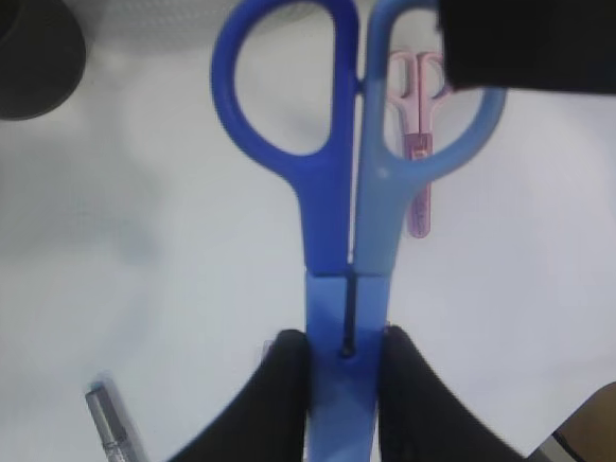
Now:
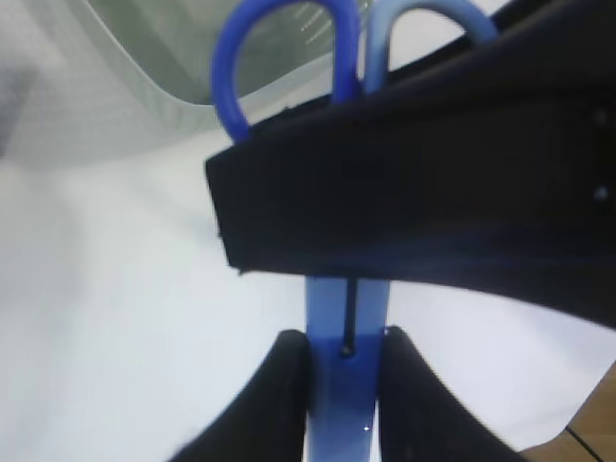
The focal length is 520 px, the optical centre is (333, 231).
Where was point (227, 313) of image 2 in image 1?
hidden
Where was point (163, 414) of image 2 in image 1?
[252, 312]
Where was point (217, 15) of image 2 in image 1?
out of view
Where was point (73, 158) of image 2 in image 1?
[164, 45]
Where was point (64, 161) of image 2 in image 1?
[155, 48]
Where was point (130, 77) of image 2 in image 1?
out of view
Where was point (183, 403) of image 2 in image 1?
[272, 302]
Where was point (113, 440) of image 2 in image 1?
[205, 332]
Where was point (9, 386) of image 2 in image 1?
[107, 273]
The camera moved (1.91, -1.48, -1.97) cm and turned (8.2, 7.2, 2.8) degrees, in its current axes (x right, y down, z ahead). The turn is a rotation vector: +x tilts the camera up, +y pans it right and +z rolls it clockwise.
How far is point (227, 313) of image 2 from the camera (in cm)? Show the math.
In image 1: hidden, so can't triangulate
Depth by eye ≈ 35.1 cm
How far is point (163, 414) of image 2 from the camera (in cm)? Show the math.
In image 1: (252, 312)
Lens distortion: small
With the camera's turn undone = (252, 312) rotated by (-8.2, -7.2, -2.8) degrees = (185, 400)
Shift in x = 185 − 163 = 22 px
Pixels from centre = 185 − 333 = -148 px
Depth = (focal length × move right − pixels from centre × move ahead) / shift = (520 × 1.91 − (-148) × (-1.97)) / 22 = (993.2 − 291.56) / 22 = 701.64 / 22 = 31.9 cm
